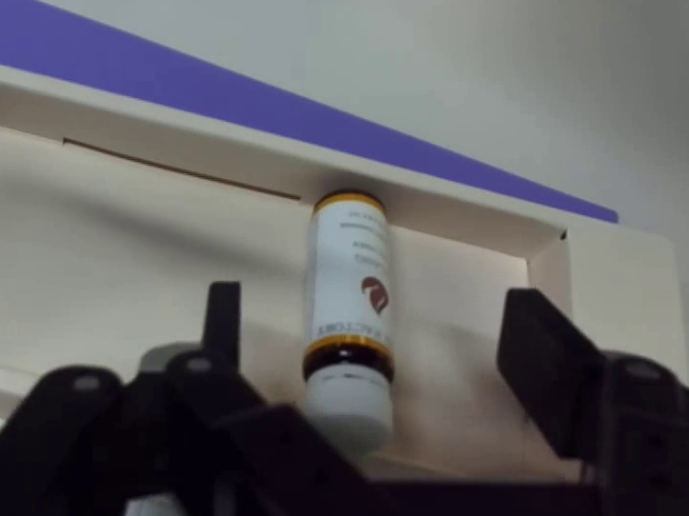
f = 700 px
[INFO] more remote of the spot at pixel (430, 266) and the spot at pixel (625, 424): the spot at pixel (430, 266)
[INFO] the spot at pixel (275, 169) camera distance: 22.0 cm
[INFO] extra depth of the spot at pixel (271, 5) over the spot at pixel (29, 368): 8.3 cm
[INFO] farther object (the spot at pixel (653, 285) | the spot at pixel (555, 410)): the spot at pixel (653, 285)
